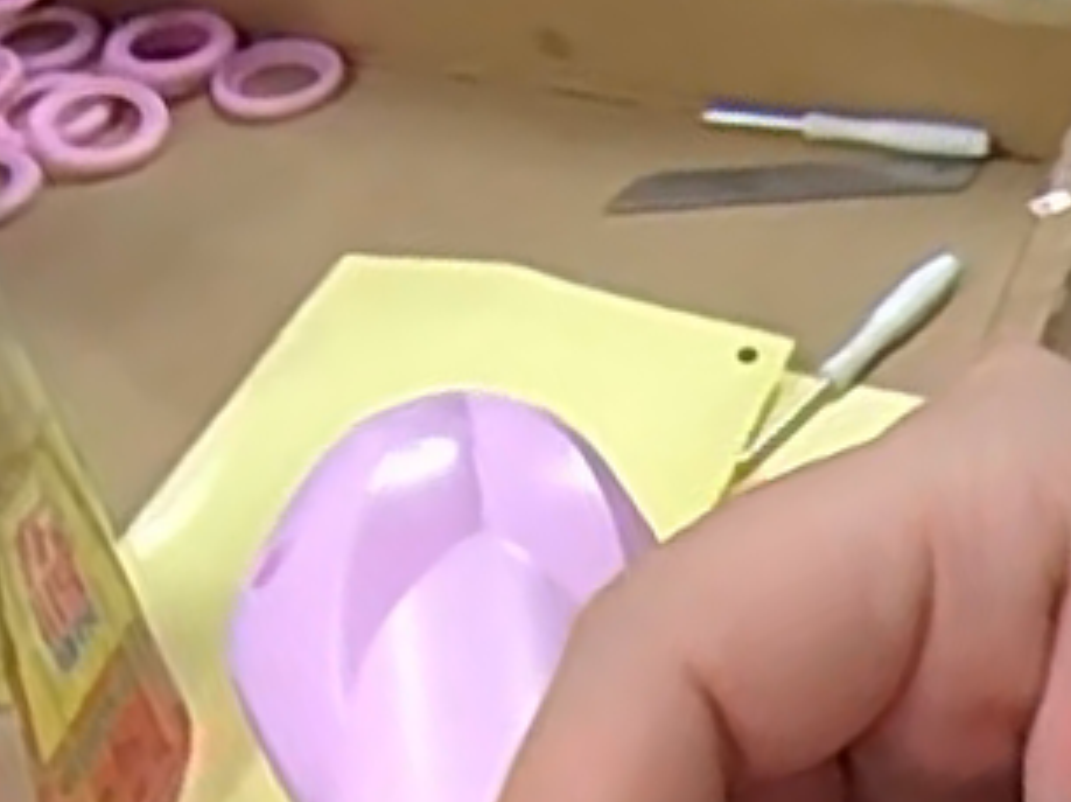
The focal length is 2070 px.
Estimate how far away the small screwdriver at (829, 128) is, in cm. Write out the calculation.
Edges: (702, 122), (992, 146)
Physical span parallel to the image plane ≈ 8.1 cm
Apparent span = √((992 − 702)² + (146 − 122)²) = 291 px
Depth = focal length × physical span / apparent span = 2070 × 8.1 / 291 = 57.6 cm
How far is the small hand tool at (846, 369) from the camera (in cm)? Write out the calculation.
Edges: (956, 258), (731, 484)
Physical span parallel to the image plane ≈ 7.5 cm
Apparent span = √((956 − 731)² + (484 − 258)²) = 319 px
Depth = focal length × physical span / apparent span = 2070 × 7.5 / 319 = 48.7 cm
